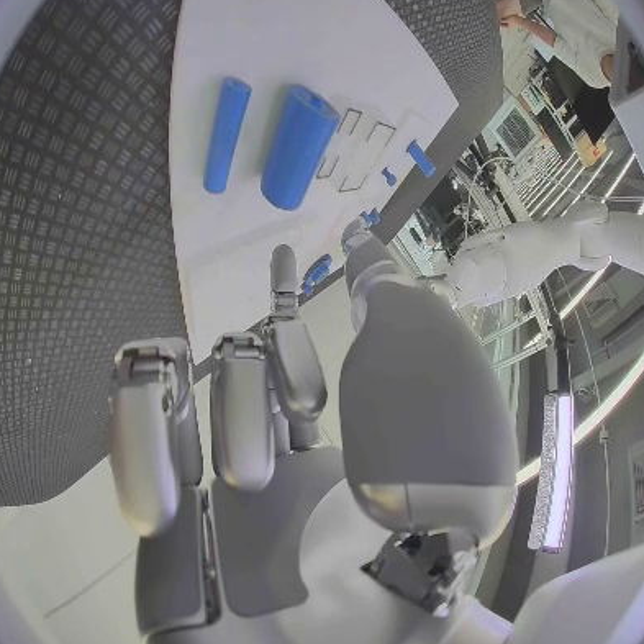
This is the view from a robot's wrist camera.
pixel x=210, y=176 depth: 9.7 cm
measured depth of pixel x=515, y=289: 31.3 cm
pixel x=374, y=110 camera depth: 15.7 cm
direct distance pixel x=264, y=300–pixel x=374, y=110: 26.1 cm
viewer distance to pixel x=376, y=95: 14.3 cm
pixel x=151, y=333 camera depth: 17.6 cm
